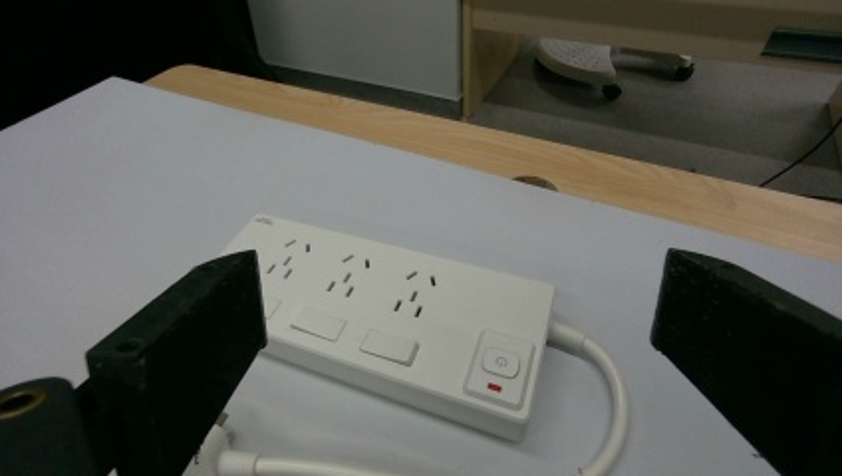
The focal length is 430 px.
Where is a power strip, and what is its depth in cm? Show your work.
Location: (414, 324)
Edges: (362, 388), (398, 247)
Span in the image = sqrt((398 - 362)^2 + (388 - 247)^2) = 146 px
Actual span ≈ 8.8 cm
Distance = focal length * actual span / span in the image = 430 * 8.8 / 146 = 25.9 cm
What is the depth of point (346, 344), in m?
0.233
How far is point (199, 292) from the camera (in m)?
0.074
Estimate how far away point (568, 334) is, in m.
0.245
